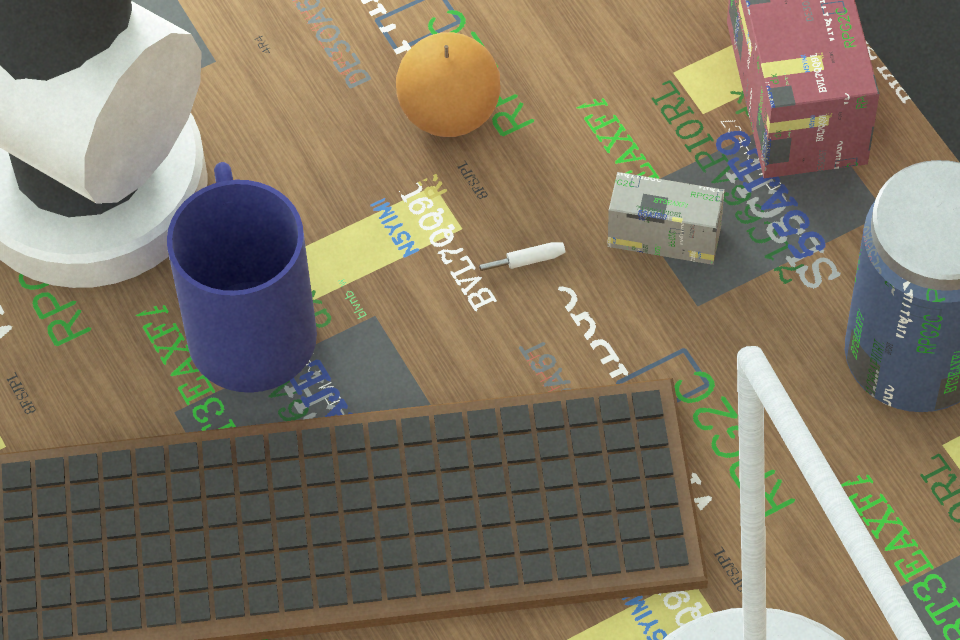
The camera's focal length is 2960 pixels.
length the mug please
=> 0.13 m
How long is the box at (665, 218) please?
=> 0.07 m
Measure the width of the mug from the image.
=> 0.07 m
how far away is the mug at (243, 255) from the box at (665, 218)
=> 0.25 m
